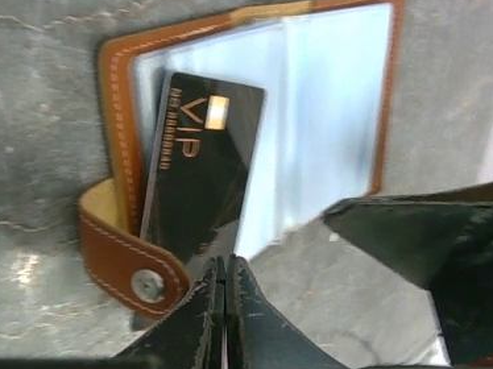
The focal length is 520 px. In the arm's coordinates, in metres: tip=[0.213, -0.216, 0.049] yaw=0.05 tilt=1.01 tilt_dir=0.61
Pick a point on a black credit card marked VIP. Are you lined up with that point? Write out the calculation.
Black credit card marked VIP: at (198, 170)
Where the gripper would land, going straight down: (154, 247)
Gap right in the image ≈ 0.021 m
Gap up in the image ≈ 0.020 m
Image right, in the arm's axes = (cos(yaw), sin(yaw)) = (cos(0.05), sin(0.05)) = (0.999, 0.050)
Image up, in the arm's axes = (-sin(yaw), cos(yaw)) = (-0.050, 0.999)
Move = gap right × image right + gap up × image up = 0.021 × (0.999, 0.050) + 0.020 × (-0.050, 0.999) = (0.020, 0.021) m
Target = tip + move = (0.213, -0.216) + (0.020, 0.021) = (0.233, -0.195) m
Length of the move = √(0.020² + 0.021²) = 0.029 m
Lined up (within 0.02 m)? 0.029 ≥ 0.02, so no
